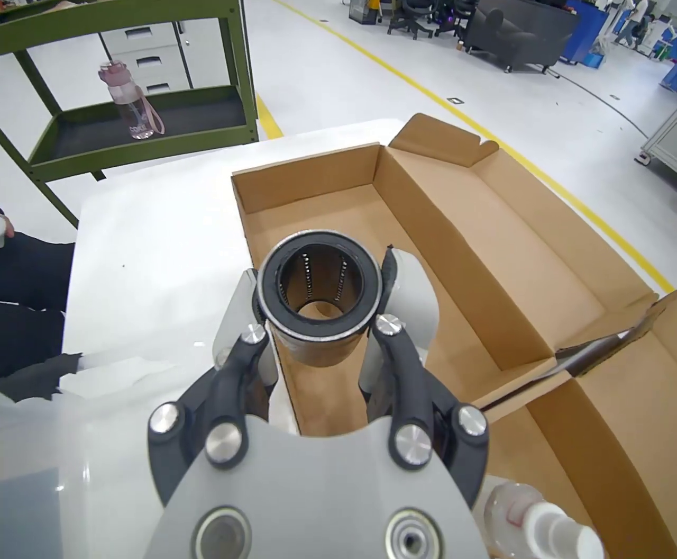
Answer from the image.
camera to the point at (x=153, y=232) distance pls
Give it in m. Roughly 0.346 m
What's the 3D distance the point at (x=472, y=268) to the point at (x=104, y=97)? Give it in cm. Roughly 275.4 cm
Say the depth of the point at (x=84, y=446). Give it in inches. Roughly 8.2 in
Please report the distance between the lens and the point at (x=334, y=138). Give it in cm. Roughly 46.6 cm
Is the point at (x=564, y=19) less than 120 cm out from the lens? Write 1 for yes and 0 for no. 0
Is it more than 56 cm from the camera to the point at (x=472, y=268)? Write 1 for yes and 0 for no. 0
